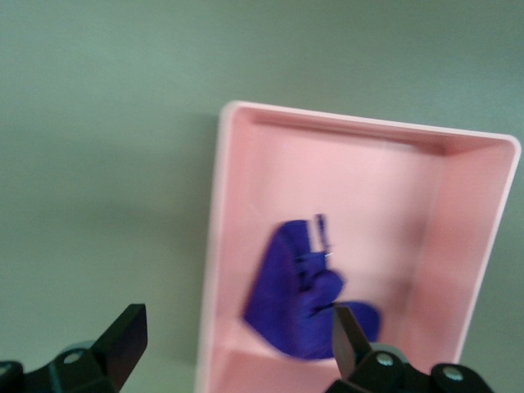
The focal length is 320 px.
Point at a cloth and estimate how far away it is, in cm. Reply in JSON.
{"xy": [300, 303], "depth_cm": 34.3}
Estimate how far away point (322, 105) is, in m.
0.350
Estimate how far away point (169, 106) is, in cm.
36.2
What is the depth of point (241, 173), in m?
0.352
